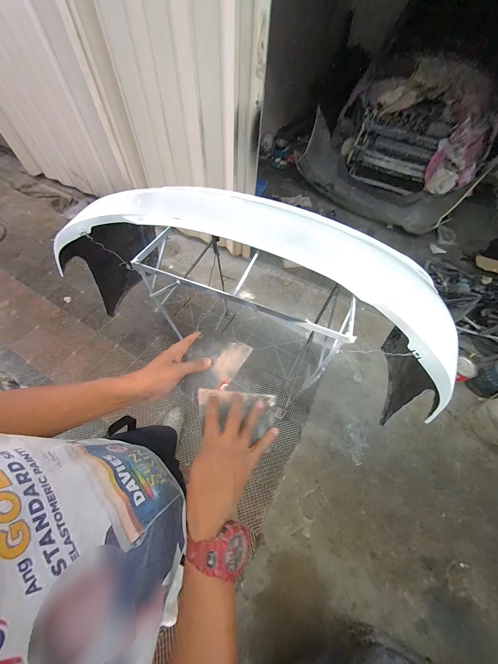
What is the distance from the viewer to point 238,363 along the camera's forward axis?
420 mm

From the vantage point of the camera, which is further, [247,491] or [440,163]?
[440,163]

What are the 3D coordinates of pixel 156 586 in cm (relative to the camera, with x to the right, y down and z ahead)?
(-11.3, 31.4, 27.0)

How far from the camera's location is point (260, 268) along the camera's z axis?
196.1cm

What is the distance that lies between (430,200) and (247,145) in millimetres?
1927

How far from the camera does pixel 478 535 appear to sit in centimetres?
113.5

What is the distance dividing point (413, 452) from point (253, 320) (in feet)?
4.373

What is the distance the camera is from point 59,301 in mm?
1692

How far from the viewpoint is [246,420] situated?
363 millimetres

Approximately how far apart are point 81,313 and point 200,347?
1.711 m

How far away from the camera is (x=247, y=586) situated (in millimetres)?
1022

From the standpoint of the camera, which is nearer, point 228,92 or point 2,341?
point 228,92

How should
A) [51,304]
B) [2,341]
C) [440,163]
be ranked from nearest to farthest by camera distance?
[2,341]
[51,304]
[440,163]

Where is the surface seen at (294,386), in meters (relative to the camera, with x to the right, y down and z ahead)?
(0.296, 0.355, 1.439)

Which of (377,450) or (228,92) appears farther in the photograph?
(377,450)

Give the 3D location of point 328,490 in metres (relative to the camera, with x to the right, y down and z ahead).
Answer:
(0.445, 0.887, 1.227)

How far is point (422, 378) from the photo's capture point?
0.975 meters

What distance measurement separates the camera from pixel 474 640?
40.40 inches

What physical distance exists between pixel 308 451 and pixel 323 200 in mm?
2516

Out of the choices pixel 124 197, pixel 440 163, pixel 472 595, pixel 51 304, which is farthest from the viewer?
pixel 440 163

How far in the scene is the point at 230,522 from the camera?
0.947ft

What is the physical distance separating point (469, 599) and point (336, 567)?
0.604m

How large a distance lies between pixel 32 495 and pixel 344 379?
159.8 centimetres
